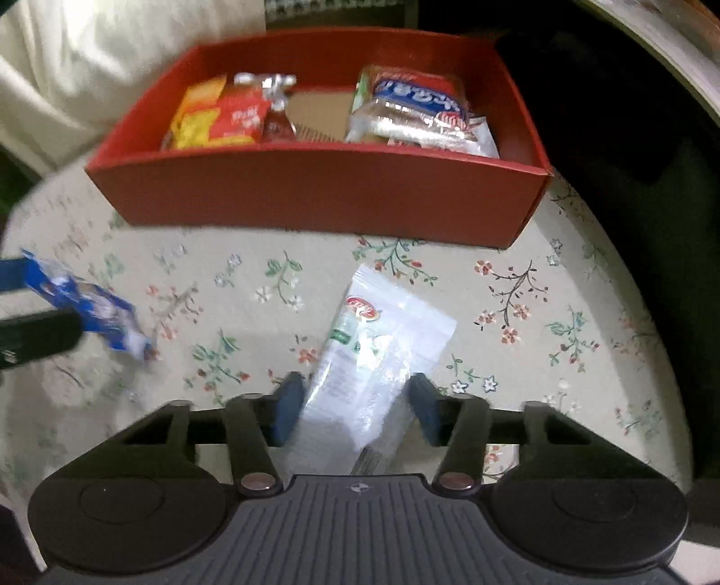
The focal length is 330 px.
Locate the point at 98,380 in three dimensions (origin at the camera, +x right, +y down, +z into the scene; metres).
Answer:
(-0.176, 0.051, 0.173)

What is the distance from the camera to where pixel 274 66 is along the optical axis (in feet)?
0.823

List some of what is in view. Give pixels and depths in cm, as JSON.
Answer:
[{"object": "white packet", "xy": [374, 351], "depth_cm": 14.5}, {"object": "red box", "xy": [315, 189], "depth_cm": 16.6}]

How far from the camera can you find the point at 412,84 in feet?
0.631

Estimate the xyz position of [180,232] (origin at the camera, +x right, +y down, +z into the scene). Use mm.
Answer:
(-127, -52, 212)

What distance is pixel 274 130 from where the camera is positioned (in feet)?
0.757

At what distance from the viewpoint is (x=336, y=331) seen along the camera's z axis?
151mm

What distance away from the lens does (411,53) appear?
0.228 metres

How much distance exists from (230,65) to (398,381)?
0.319m

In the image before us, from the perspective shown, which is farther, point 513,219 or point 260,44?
point 260,44

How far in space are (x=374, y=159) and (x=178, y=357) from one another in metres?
0.153

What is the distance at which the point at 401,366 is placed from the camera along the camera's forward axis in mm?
144

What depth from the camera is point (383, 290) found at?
16.2 cm

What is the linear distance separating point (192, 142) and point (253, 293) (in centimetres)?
12.5

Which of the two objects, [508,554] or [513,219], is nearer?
[508,554]

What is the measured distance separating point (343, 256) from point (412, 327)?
0.065 m

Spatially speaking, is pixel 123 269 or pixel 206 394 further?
pixel 123 269

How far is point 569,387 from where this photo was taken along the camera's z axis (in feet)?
0.526
